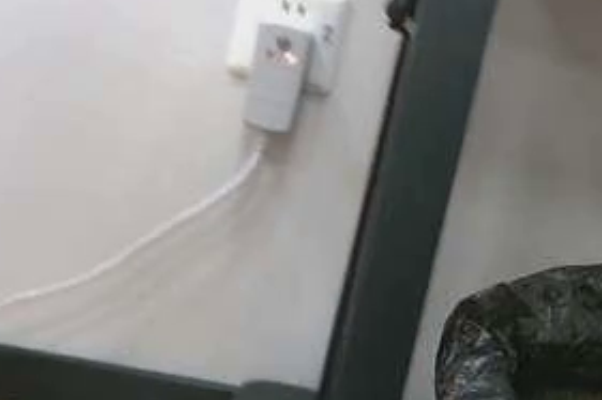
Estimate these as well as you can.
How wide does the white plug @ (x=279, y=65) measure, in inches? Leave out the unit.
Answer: 1.7
